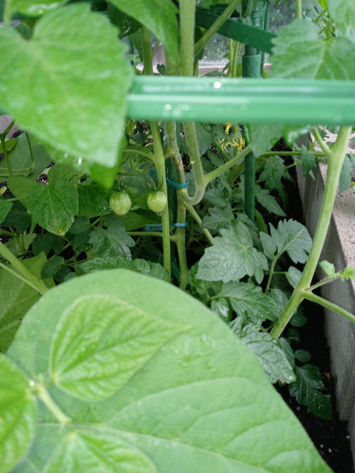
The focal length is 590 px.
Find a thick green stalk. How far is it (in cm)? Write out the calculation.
Location: (157, 153)
Opposite edges: (142, 26), (169, 280)
Size in the image = sqrt((169 - 142)^2 + (280 - 26)^2) = 255 px
Real size ≈ 28.4 cm
Distance = focal length * real size / size in the image = 590 * 28.4 / 255 = 65.7 cm
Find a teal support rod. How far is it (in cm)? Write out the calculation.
Location: (251, 73)
Opposite edges: (251, 220), (258, 2)
Size in the image = sqrt((258 - 251)^2 + (220 - 2)^2) = 218 px
Real size ≈ 25.2 cm
Distance = focal length * real size / size in the image = 590 * 25.2 / 218 = 68.2 cm
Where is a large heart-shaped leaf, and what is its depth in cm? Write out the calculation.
Location: (54, 205)
Opposite edges: (47, 185), (63, 234)
Size in the image = sqrt((63 - 47)^2 + (234 - 185)^2) = 52 px
Real size ≈ 6.0 cm
Distance = focal length * real size / size in the image = 590 * 6.0 / 52 = 68.1 cm
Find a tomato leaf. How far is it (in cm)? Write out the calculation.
Location: (232, 256)
Opposite edges: (198, 267), (255, 248)
Size in the image = sqrt((255 - 198)^2 + (267 - 248)^2) = 60 px
Real size ≈ 6.9 cm
Distance = focal length * real size / size in the image = 590 * 6.9 / 60 = 67.8 cm
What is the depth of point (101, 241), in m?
0.75
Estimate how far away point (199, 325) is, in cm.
45.1
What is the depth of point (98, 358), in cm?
43.3
